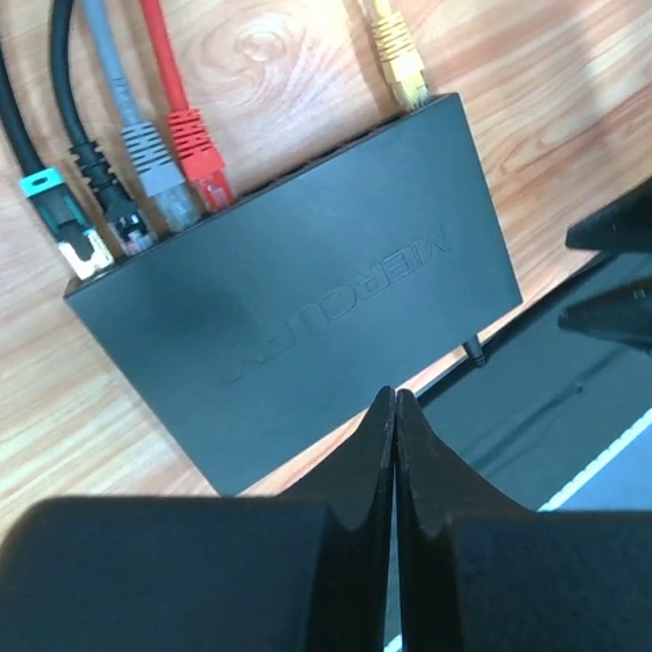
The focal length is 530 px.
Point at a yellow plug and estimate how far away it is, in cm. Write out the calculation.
Position in the image: (404, 68)
Edges: (380, 61), (415, 45)
Size in the image = sqrt((415 - 380)^2 + (61 - 45)^2) = 38 px
True size: about 1.5 cm
Depth = focal length * true size / size in the image = 530 * 1.5 / 38 = 20.9 cm
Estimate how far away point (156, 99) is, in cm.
18.1
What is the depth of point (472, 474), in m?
0.088
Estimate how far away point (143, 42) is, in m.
0.175
